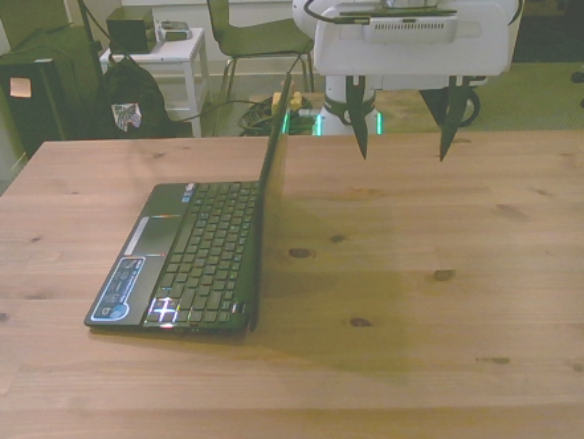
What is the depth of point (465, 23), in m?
0.52
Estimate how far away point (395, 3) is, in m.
0.52
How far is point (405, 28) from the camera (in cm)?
53.4
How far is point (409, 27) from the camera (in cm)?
53.3
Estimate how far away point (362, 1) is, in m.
0.52
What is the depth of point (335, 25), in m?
0.55
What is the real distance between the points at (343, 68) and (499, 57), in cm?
15.7
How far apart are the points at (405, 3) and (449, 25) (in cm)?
5.2
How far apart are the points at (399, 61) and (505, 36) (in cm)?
10.4
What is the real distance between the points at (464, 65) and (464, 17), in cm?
4.7
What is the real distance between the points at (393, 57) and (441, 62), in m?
0.05
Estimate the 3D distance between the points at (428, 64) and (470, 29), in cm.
5.1
